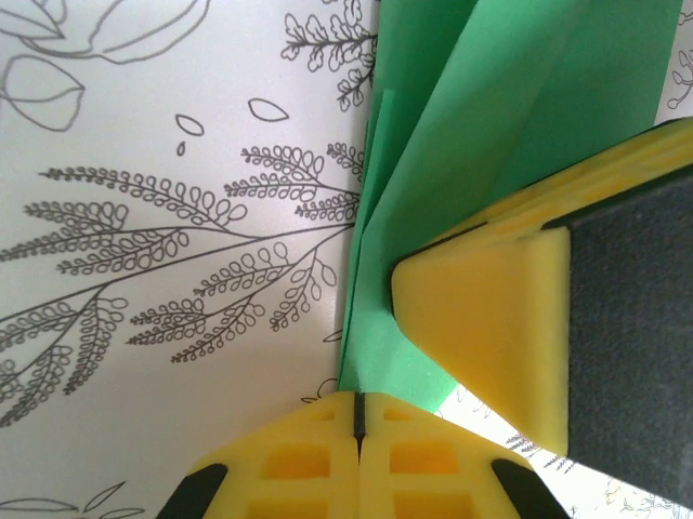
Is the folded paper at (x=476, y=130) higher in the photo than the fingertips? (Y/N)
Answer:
Y
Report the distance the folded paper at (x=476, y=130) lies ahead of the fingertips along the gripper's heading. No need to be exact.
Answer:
0.02 m
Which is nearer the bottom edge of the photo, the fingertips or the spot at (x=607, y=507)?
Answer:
the spot at (x=607, y=507)
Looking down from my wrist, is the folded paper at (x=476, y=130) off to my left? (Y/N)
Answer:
N
